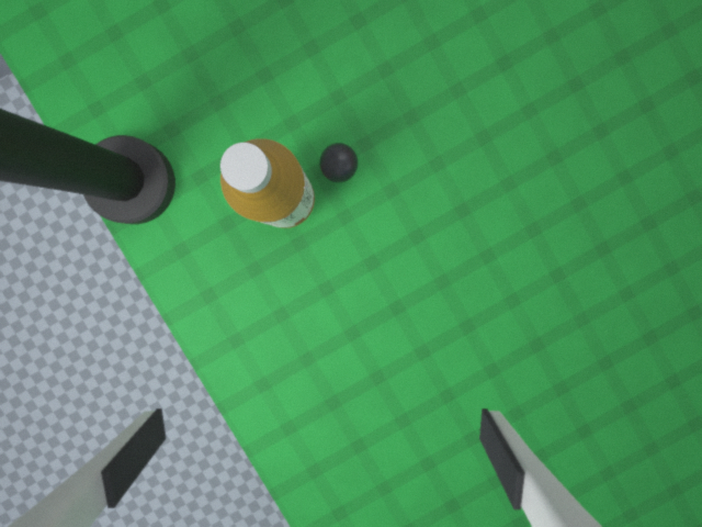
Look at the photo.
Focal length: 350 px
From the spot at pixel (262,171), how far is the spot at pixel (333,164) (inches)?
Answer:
approx. 5.1 inches
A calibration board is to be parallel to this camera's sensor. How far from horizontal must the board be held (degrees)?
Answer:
approx. 3°
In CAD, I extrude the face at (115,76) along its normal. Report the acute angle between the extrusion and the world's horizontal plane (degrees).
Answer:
approx. 90°
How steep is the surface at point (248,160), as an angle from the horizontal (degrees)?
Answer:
approx. 0°
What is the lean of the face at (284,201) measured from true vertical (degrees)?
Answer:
approx. 31°
